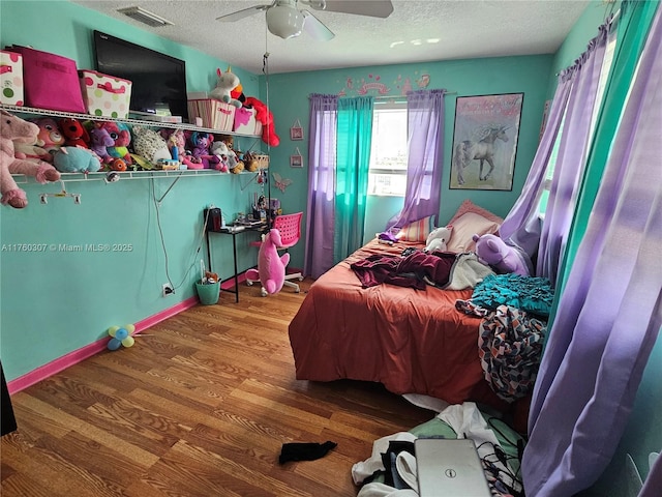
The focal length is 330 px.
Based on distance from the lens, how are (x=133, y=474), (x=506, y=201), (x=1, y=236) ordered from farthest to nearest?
(x=506, y=201), (x=1, y=236), (x=133, y=474)

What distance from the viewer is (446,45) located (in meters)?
2.87

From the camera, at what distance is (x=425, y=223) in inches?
141

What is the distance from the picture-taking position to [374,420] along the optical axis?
6.35 feet

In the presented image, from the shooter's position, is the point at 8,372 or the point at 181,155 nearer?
the point at 8,372

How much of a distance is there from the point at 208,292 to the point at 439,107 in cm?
302

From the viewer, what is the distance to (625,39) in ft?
3.89

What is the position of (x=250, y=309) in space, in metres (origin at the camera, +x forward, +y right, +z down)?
(3.34, -0.81, 0.61)

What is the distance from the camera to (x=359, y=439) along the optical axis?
1.80m

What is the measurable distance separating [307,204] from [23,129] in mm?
2696

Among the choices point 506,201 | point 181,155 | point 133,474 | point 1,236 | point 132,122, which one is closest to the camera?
point 133,474

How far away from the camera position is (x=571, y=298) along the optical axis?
3.92 feet

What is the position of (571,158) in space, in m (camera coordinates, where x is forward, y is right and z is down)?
(1.95, 1.42, -0.53)

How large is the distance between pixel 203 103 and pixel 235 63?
917 millimetres

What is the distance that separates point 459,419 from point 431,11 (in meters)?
2.54

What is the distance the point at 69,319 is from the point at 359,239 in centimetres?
276

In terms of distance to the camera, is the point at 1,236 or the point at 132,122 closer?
the point at 1,236

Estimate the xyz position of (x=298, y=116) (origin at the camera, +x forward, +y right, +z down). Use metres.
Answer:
(3.99, -0.39, -1.59)

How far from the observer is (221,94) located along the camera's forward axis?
310 centimetres

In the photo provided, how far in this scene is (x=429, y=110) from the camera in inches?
135

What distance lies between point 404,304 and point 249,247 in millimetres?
2733

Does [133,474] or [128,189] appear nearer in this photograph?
[133,474]

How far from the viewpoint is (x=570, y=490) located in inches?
41.1
